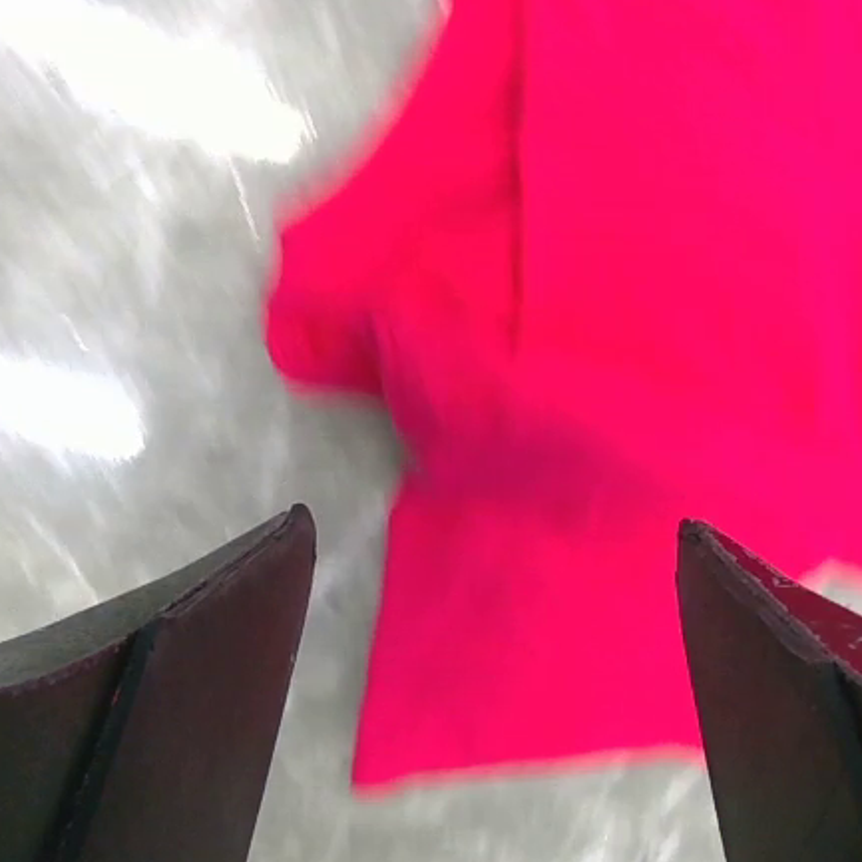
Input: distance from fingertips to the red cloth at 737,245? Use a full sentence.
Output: The gap from the gripper tips to the red cloth is around 18 cm.
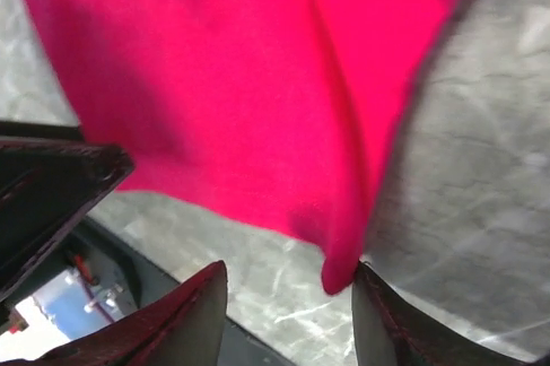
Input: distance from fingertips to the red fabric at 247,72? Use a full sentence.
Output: The gap from the gripper tips to the red fabric at 247,72 is around 6 cm.
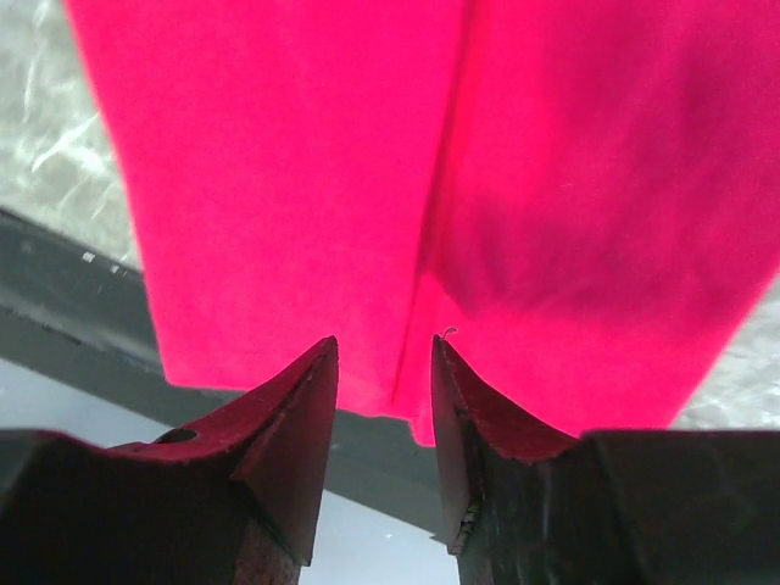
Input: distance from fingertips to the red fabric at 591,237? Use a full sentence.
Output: The gap from the gripper tips to the red fabric is around 8 cm.
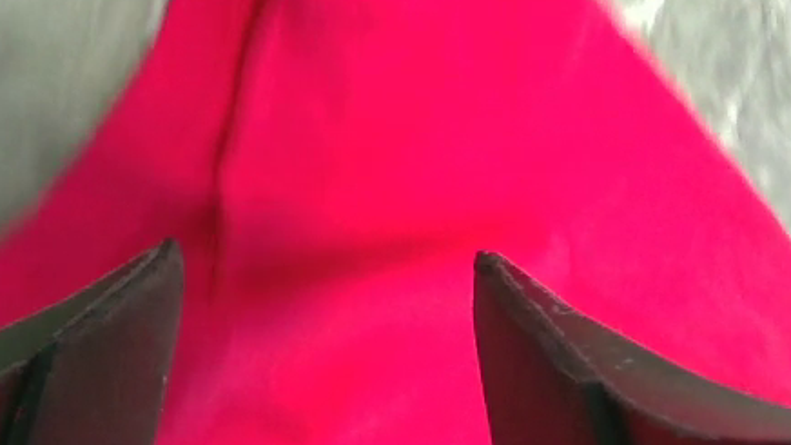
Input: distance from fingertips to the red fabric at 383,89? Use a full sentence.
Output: The gap from the gripper tips to the red fabric is around 10 cm.
